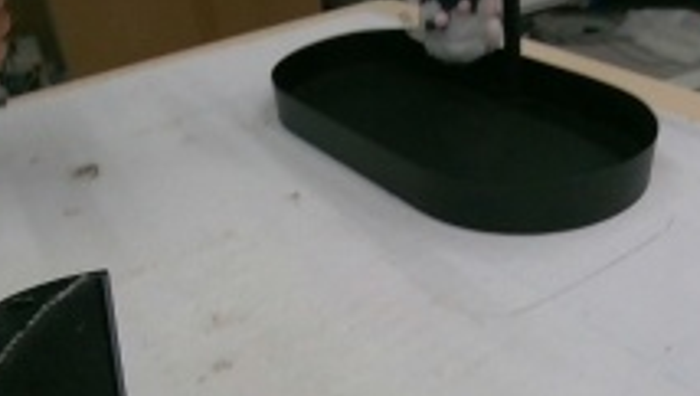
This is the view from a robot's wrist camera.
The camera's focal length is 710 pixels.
Of the point at (485, 155) and the point at (37, 73), the shallower in depth is the point at (485, 155).
Measured from the camera, the farther of the tray at (469, 126) and the point at (381, 296) is the tray at (469, 126).
The distance from the camera to the point at (227, 184) exceeds that to the point at (217, 358) by fourteen centimetres.
Of the point at (325, 273) and the point at (125, 34), the camera is farther from the point at (125, 34).
The 3D distance between the point at (325, 273) and the tray at (469, 126) comes to eighteen centimetres.
The point at (227, 184) and the point at (125, 34) sit about one hundred sixty-seven centimetres from each other.
